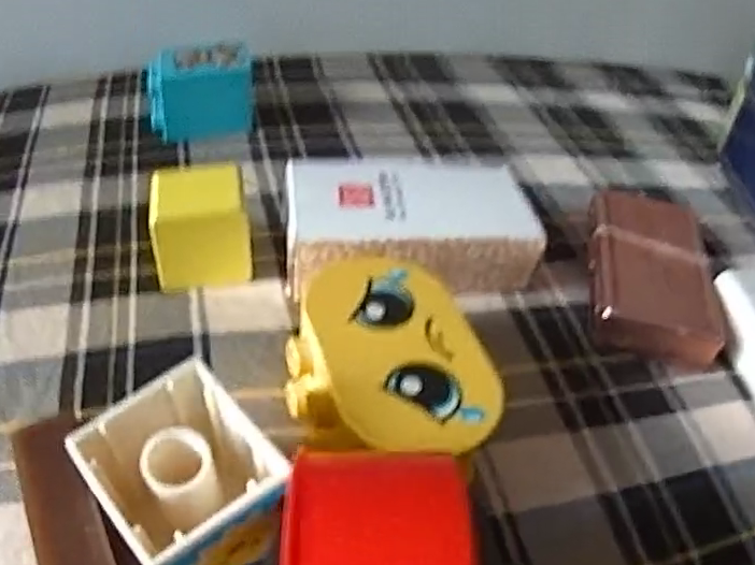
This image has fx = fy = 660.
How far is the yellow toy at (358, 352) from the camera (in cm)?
16.0
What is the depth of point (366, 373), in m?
0.14
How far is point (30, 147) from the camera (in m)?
0.24
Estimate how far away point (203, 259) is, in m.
0.19
